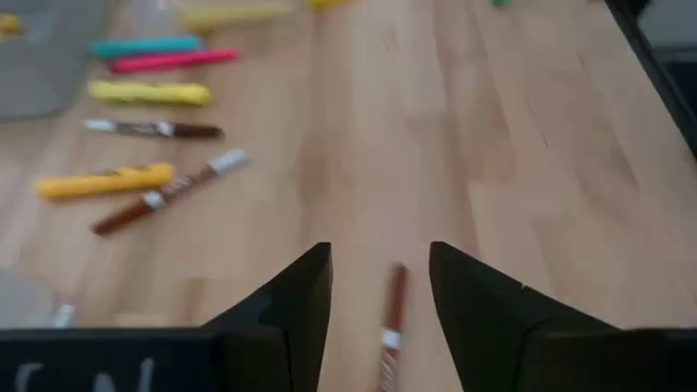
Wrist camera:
- Judge whether the brown marker at (x=391, y=322) lies more than 0.4 metres away from the camera. True or false?
- False
- Judge whether the point at (x=393, y=164) lies more than 0.7 metres away from the camera. True or false?
- False
- How far into the scene is the point at (x=380, y=352), counting from the camera? Answer in a sentence.
- The distance between the lens and the point at (x=380, y=352) is 0.237 metres.
- What is the distance between the brown marker at (x=391, y=322) and the point at (x=102, y=31), measured point to point? Reply in plain English.
- Straight-line distance, the brown marker at (x=391, y=322) to the point at (x=102, y=31): 0.465 metres.
- the depth at the point at (x=102, y=31)? Answer in a sentence.
- By my estimate, the point at (x=102, y=31) is 0.416 metres from the camera.
- depth check: the point at (x=399, y=166) beyond the point at (x=269, y=68)? True or false?
- False
- Where along the depth axis is the point at (x=41, y=239), counting from the camera? Answer in a sentence.
- In camera coordinates, the point at (x=41, y=239) has a depth of 0.290 metres.
